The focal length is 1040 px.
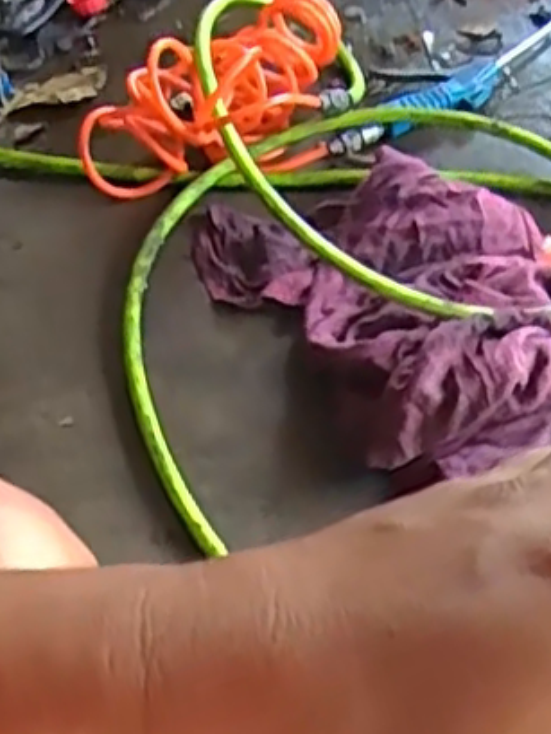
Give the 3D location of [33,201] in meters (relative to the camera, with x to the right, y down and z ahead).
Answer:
(-0.232, -0.158, 0.982)

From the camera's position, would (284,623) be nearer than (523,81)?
Yes

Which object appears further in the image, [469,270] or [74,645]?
[469,270]

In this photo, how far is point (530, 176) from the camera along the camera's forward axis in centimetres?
97.1

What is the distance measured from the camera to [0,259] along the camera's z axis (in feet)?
3.068

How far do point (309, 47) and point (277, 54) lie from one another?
0.123 ft

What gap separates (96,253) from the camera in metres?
0.930

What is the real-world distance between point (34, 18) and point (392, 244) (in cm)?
55.5

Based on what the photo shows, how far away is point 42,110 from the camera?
3.472 ft

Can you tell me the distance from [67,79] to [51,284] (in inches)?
11.90

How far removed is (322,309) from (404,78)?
332 mm

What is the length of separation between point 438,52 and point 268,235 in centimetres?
34.4

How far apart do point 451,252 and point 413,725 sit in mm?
721

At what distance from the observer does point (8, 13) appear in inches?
46.05

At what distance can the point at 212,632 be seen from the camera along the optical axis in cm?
19.5

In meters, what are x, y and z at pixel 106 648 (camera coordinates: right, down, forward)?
(-0.031, 0.051, 0.197)

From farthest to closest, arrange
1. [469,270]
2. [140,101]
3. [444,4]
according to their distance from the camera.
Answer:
[444,4]
[140,101]
[469,270]

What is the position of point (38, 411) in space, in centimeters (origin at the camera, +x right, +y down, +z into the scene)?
(-19.5, 3.7, 86.3)

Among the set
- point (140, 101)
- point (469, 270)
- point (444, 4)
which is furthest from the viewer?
point (444, 4)

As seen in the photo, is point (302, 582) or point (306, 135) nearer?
point (302, 582)

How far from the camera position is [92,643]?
0.653 ft

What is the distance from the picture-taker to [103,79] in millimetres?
1103

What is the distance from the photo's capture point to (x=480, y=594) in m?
0.191
